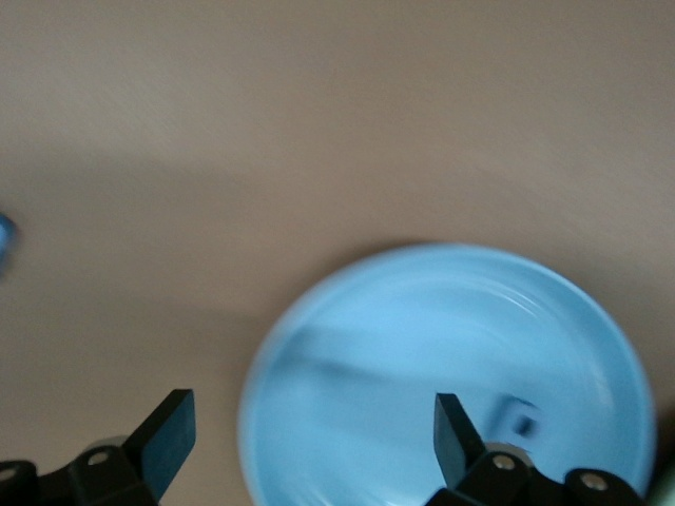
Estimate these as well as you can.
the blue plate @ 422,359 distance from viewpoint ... 0.210 m
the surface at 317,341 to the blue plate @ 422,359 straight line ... 0.054 m
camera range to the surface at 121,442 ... 0.118 m
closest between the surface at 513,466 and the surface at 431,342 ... the surface at 513,466
